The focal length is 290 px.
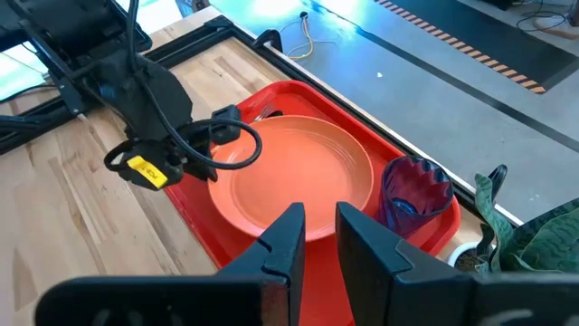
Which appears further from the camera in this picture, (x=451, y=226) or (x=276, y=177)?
(x=276, y=177)

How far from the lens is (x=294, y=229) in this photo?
3.17 inches

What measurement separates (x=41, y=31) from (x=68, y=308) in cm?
32.5

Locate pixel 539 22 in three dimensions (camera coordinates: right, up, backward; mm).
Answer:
(1797, 1039, -2130)

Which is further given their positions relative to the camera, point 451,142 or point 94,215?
point 451,142

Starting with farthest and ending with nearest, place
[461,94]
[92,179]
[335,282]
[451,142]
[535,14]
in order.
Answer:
[535,14] > [461,94] > [451,142] > [92,179] > [335,282]

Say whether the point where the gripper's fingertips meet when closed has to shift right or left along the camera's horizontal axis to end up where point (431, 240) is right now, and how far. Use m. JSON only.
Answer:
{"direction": "right", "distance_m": 0.197}

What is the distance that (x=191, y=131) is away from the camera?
1.138 feet

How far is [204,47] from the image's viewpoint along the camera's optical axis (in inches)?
30.17

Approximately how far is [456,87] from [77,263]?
203.1 centimetres

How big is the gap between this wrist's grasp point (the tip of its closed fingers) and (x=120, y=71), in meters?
0.238

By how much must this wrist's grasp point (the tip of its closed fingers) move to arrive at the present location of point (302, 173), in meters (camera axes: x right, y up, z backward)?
(0.004, 0.002, -0.405)

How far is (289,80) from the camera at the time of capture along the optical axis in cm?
67.7

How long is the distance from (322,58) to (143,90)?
6.534 ft

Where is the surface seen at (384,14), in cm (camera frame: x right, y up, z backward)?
(72.7, 121.3, -235.9)

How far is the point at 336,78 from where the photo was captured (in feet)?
6.455

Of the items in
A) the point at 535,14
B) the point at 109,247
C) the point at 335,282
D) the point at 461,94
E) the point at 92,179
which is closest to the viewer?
the point at 335,282

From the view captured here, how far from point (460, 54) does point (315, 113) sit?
6.197 feet

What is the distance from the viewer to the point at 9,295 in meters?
0.445

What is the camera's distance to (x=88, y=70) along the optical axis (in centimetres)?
26.7

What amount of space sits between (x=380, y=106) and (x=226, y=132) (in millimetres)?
1593

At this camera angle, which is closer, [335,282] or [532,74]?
[335,282]

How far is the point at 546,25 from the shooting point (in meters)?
2.096

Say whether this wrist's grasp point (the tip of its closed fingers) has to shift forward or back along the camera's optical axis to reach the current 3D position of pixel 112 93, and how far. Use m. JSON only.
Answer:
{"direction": "forward", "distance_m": 0.144}

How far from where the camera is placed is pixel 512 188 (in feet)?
4.600

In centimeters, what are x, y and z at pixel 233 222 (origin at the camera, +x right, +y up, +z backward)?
(-8.6, -8.3, -41.8)

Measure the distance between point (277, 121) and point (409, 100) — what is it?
1.498m
